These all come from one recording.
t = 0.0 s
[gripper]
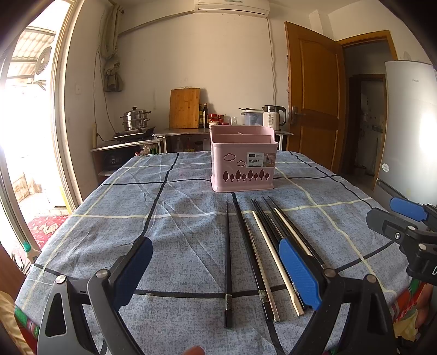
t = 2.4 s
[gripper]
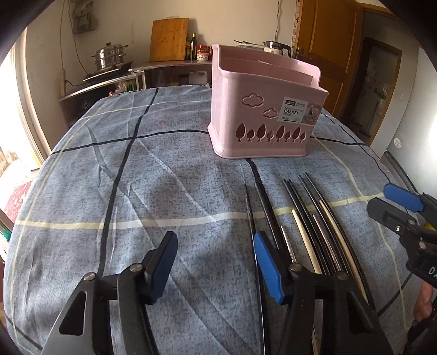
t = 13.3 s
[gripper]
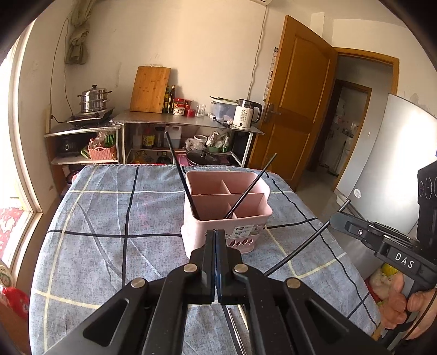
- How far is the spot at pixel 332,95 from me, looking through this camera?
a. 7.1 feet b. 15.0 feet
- a
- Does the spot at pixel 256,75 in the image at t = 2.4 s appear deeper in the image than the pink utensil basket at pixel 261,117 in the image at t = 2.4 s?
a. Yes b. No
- b
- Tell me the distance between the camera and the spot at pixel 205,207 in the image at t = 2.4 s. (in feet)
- 0.5 feet.
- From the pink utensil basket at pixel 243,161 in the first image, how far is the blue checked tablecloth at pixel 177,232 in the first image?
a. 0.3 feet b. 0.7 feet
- b
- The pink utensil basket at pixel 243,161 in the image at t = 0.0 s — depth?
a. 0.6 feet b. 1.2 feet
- b
